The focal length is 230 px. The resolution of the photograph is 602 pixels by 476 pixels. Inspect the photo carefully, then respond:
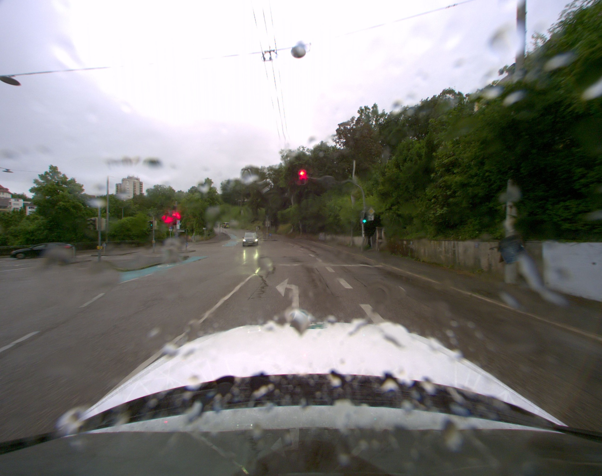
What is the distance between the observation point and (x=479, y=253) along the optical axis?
350 inches

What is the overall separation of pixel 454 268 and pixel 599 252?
500 cm

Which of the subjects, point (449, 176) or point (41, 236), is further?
point (41, 236)

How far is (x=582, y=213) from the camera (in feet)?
18.1

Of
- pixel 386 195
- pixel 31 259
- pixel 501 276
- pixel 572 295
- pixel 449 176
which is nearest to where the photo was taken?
pixel 572 295

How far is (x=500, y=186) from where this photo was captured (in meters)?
8.82

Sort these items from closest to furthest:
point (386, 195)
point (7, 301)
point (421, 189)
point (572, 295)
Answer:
point (572, 295) → point (7, 301) → point (421, 189) → point (386, 195)

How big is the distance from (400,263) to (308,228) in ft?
104

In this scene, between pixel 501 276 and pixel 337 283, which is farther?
pixel 501 276

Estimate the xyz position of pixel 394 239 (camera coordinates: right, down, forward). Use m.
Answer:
(6.37, 0.22, 16.03)

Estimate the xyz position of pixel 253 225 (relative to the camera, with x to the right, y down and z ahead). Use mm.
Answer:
(-16925, -3650, 73334)

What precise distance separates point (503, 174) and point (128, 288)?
485 inches

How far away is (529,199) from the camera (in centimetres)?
696

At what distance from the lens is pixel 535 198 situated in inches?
269

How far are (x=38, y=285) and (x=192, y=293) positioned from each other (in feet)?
26.2

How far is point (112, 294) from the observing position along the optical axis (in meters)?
6.40

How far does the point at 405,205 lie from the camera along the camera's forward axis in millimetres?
15622

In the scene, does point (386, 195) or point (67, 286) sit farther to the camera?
point (386, 195)

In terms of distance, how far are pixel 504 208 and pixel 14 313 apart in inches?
536

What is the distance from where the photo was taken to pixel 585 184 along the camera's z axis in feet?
18.1

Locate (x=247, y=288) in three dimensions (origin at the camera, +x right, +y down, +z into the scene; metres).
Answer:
(-1.68, 1.49, 6.55)

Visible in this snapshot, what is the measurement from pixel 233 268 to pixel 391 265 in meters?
7.97

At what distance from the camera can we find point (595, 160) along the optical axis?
17.0 ft
